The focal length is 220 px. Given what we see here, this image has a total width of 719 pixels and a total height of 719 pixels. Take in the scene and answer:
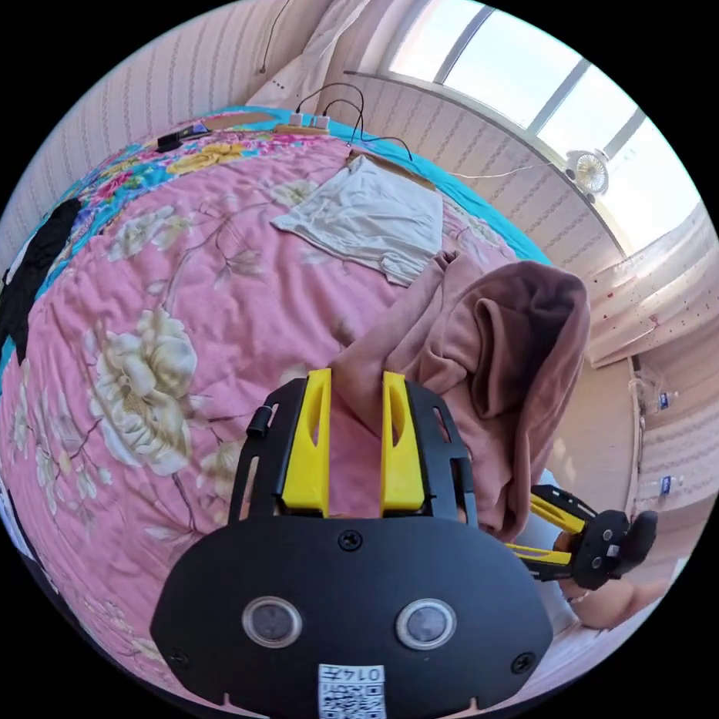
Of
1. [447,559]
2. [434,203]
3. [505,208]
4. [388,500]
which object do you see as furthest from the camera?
[505,208]

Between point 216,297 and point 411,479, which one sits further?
point 216,297

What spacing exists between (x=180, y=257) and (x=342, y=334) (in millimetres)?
247

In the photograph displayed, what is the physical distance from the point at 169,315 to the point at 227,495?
0.201 meters

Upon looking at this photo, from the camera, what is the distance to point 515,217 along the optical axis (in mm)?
918

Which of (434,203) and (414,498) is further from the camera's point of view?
(434,203)

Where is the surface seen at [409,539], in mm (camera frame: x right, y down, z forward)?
(13, 46, 43)

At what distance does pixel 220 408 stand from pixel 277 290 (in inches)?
5.70

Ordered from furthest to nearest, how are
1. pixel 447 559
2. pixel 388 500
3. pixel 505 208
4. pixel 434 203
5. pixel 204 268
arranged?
pixel 505 208 > pixel 434 203 > pixel 204 268 > pixel 388 500 > pixel 447 559

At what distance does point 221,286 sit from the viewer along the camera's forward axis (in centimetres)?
22.2

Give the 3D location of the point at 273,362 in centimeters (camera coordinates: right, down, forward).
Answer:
(-8.5, 0.2, 20.6)

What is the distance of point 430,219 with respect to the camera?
38.9 cm

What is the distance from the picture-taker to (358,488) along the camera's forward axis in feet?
0.590

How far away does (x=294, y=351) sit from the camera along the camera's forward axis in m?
0.215

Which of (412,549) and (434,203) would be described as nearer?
(412,549)

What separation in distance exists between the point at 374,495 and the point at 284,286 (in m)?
0.247

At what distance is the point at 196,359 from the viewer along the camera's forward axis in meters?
0.185

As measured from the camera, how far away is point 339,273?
0.887ft

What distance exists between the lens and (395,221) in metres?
0.342

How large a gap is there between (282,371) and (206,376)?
0.257 ft

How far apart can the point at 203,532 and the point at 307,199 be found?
0.478 metres

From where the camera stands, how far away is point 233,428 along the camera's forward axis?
173 millimetres

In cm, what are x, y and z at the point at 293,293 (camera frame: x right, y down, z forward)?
(-7.6, -7.7, 24.1)
